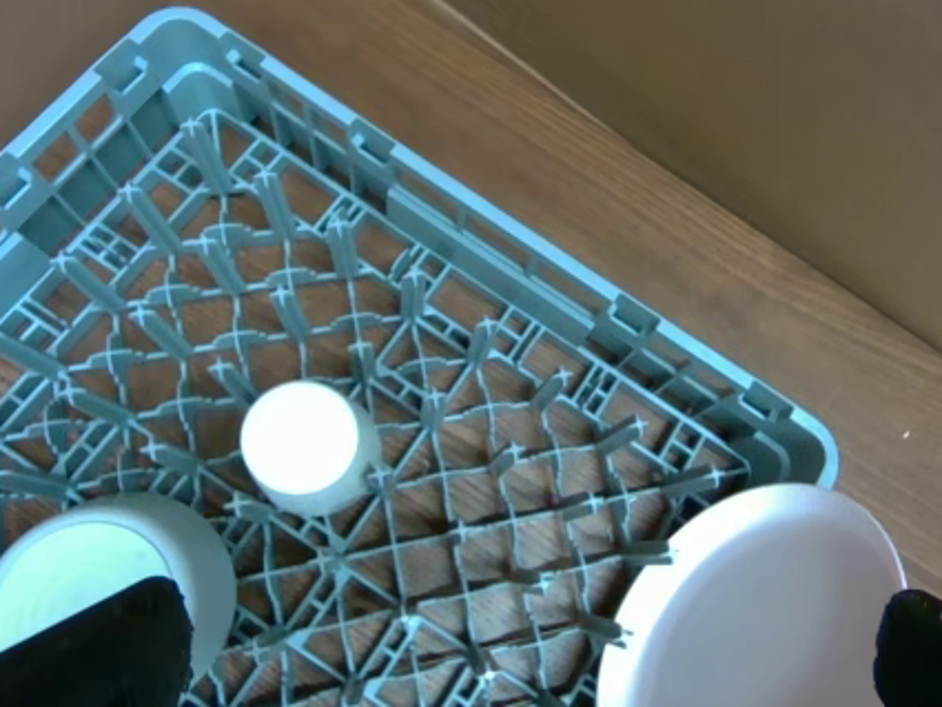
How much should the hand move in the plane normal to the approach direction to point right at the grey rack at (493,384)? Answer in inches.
Left: 1.2in; down: 6.2in

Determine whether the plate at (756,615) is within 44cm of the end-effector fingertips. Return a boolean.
True

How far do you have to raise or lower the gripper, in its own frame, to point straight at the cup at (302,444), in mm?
Down: 123mm

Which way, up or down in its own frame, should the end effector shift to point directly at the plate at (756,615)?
Down

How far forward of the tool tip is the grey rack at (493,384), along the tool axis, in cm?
36.6cm

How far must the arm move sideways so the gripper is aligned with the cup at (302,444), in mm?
Left: 117mm

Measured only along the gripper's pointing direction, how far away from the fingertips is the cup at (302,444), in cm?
23.5cm

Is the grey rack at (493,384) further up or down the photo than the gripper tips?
Up

